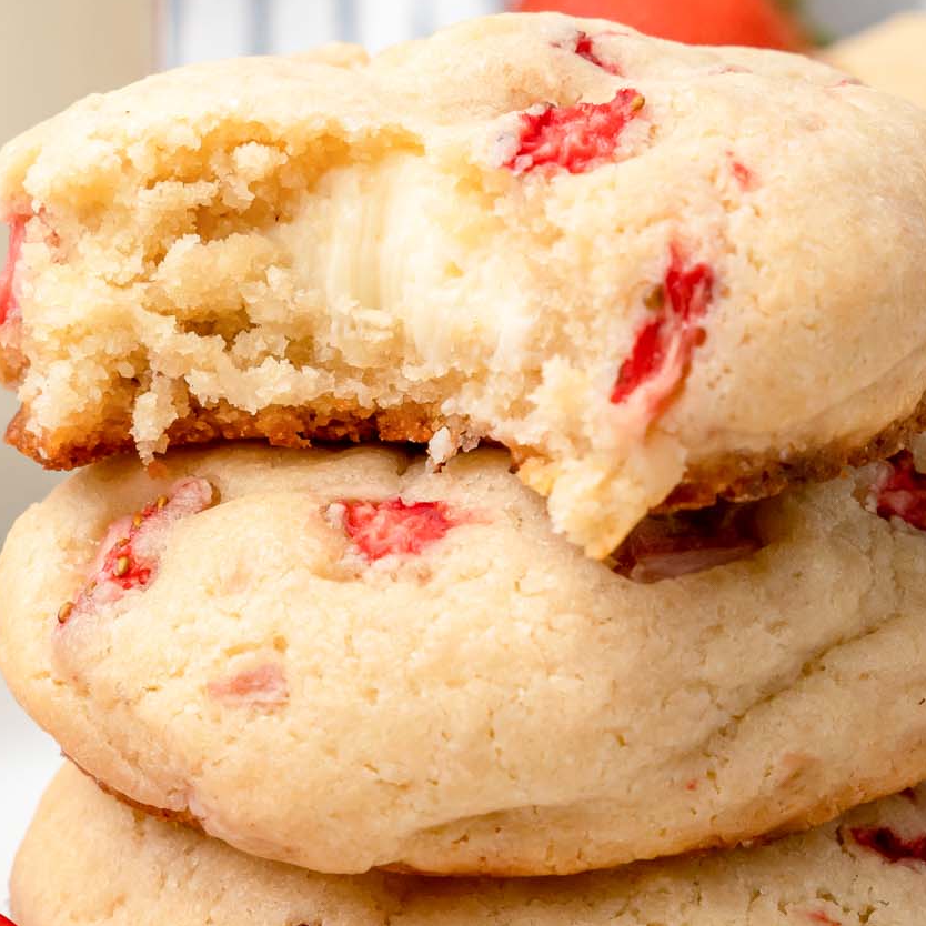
Input: distance from the red strawberry chunk at x=667, y=338 to the stack of cookies at x=514, y=620? Answer in a sentence.
Output: It comes to 0.024 m.
Input: What depth does the camera see the red strawberry chunk at x=667, y=338 at? Answer in a sentence.
Output: That's 0.272 m.
Input: What's the range from the camera to the stack of cookies at x=514, y=620? Tell me briefly.
Output: Estimated at 0.280 m.
